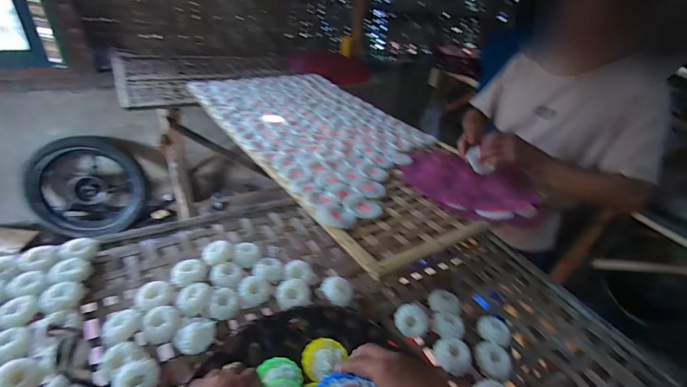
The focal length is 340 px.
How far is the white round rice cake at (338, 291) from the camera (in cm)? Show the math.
Opposite edges: (319, 289), (353, 289)
Physical span ≈ 5.9 cm
Apparent span = 353 - 319 = 34 px
Distance = focal length × physical span / apparent span = 340 × 5.9 / 34 = 59.0 cm
